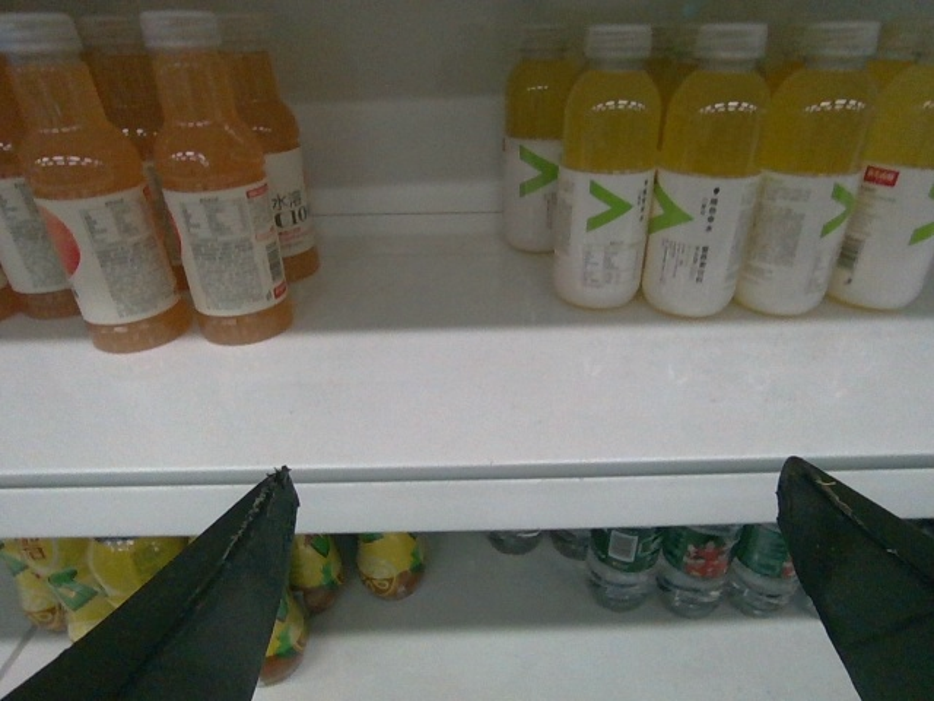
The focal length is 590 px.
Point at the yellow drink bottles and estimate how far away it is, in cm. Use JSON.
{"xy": [701, 175], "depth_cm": 36.8}
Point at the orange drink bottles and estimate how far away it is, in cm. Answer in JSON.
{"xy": [188, 205], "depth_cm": 34.5}
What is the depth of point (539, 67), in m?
0.458
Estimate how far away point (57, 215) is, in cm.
33.8
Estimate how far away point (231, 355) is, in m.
0.387
